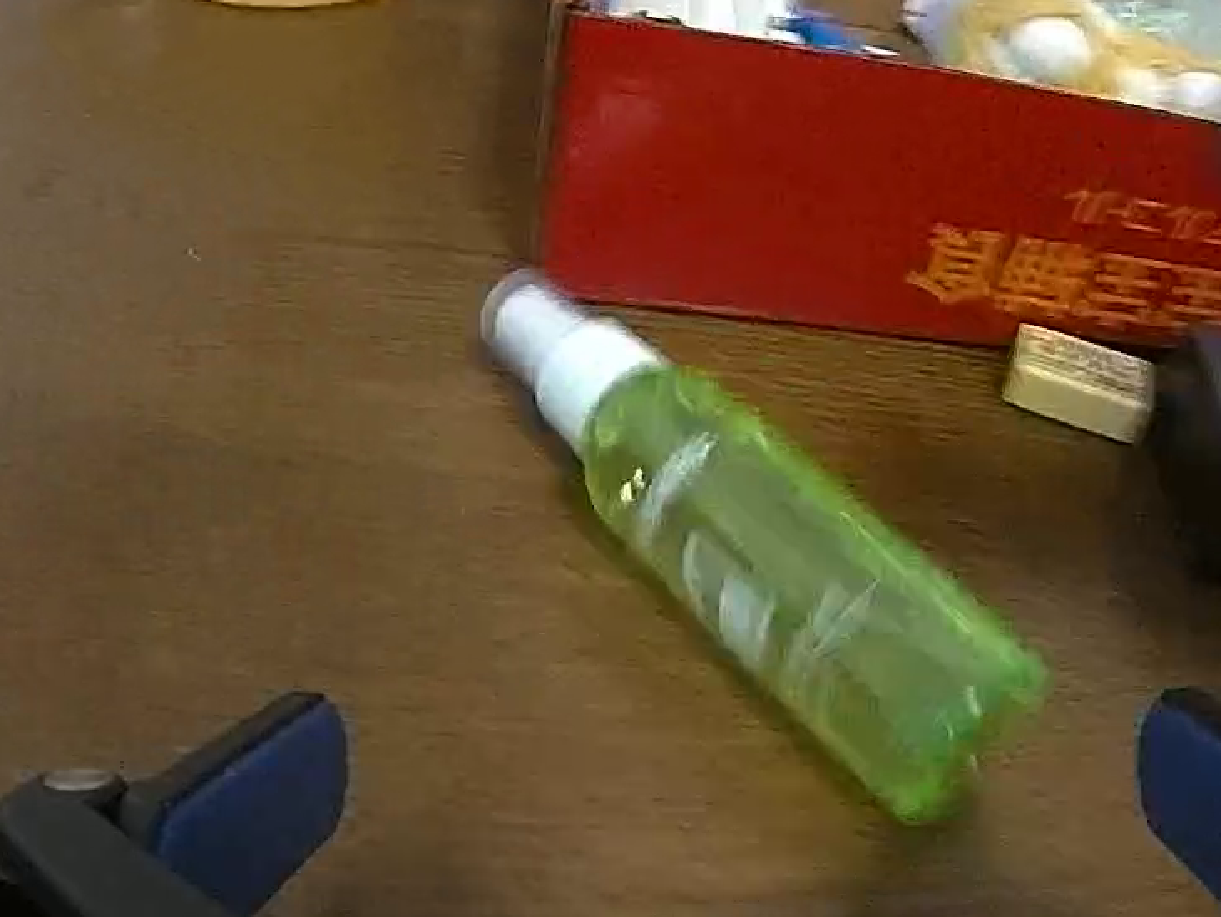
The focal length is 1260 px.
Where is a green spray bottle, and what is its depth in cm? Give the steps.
Location: (760, 548)
Endpoints: (675, 599), (807, 457)
Apparent size = √((807 − 675)² + (599 − 457)²) = 194 px
Real size ≈ 3.2 cm
Depth = focal length × real size / apparent size = 1260 × 3.2 / 194 = 20.8 cm
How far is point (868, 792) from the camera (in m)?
0.19
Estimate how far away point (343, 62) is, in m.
0.37
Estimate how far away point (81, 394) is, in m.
0.23
